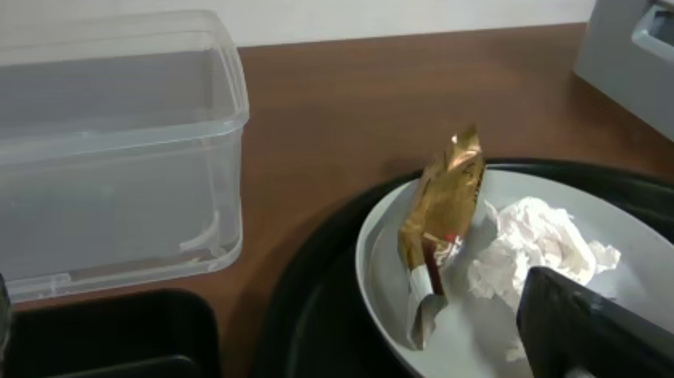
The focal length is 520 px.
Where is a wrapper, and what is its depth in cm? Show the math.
Location: (435, 227)
Endpoints: (402, 224), (462, 242)
Size in the image = √((462 - 402)² + (242 - 224)²) = 63 px
Real size ≈ 3.5 cm
Depth = focal length · real size / size in the image = 520 · 3.5 / 63 = 28.9 cm
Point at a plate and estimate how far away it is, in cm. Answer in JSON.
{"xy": [657, 283], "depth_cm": 29.8}
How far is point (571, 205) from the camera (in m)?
0.34
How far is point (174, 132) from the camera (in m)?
0.27
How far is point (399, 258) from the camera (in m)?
0.31
